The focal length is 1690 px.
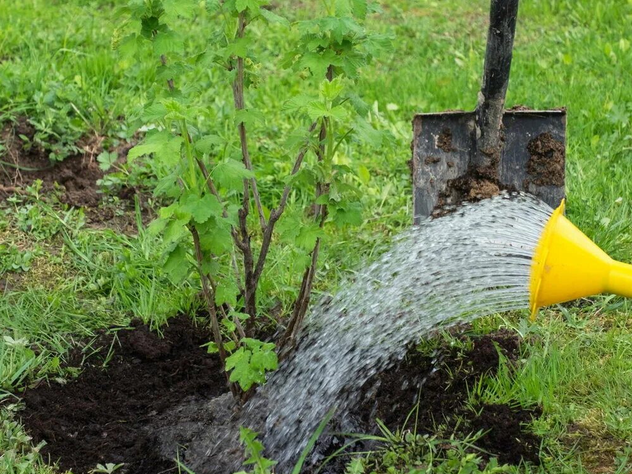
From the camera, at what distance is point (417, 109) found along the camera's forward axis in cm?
859

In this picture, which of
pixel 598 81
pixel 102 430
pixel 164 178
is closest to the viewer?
pixel 164 178

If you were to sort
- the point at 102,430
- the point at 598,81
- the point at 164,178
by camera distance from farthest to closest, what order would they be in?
the point at 598,81 > the point at 102,430 > the point at 164,178

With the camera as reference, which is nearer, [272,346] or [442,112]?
[272,346]

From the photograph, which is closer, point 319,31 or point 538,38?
point 319,31

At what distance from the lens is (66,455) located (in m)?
5.03

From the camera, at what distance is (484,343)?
5.47m

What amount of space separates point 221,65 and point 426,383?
1210 millimetres

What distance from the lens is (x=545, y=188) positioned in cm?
603

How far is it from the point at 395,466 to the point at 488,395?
535mm

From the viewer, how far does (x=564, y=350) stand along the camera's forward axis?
5357mm

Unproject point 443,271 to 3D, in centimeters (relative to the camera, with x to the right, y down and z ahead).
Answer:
(42, 11, 556)

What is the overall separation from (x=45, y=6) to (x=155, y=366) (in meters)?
5.76

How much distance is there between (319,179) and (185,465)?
986 millimetres

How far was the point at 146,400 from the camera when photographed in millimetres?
5566

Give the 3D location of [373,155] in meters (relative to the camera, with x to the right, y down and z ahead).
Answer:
(0.27, -0.39, 7.99)

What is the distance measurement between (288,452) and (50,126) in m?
3.18

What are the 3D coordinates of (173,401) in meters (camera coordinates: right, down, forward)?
(-0.47, 0.54, 5.55)

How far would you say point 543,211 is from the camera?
19.1 ft

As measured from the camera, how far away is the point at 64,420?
5.30m

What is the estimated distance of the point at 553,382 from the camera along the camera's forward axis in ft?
16.6

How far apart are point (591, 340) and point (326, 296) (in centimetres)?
100
